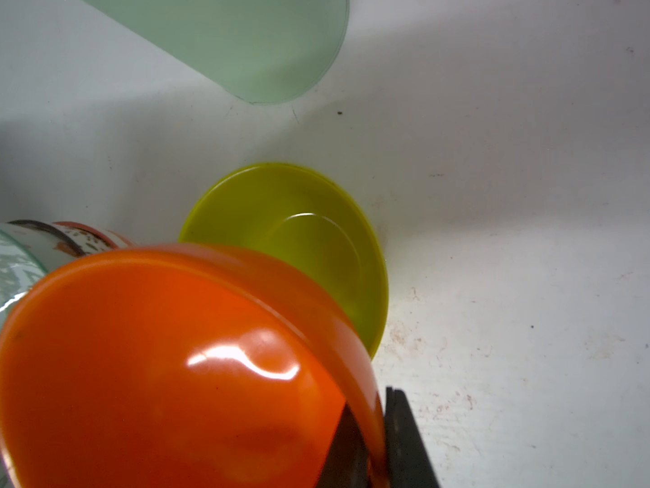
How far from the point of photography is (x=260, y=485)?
0.393ft

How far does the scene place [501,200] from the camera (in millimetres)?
157

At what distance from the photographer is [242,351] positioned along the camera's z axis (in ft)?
0.424

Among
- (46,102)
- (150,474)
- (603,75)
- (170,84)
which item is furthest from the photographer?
(46,102)

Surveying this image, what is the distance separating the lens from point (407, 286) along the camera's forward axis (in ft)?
0.585

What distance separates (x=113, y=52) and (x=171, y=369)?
23.1 cm

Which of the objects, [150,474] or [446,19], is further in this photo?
[446,19]

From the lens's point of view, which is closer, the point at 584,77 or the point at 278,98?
the point at 584,77

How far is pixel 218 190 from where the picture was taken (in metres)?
0.159

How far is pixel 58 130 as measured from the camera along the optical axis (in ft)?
0.866

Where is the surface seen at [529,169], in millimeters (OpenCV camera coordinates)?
(113, -38, 151)

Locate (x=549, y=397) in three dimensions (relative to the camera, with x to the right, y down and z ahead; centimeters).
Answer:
(12.5, 8.0, 15.5)

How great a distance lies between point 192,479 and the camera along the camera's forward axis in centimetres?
11.9

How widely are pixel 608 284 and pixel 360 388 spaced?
16.1 cm

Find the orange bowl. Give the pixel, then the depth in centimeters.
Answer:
(169,375), 12.3 centimeters

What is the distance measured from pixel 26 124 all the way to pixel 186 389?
0.271 m

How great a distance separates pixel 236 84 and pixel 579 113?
0.190 m

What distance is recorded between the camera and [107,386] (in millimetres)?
113
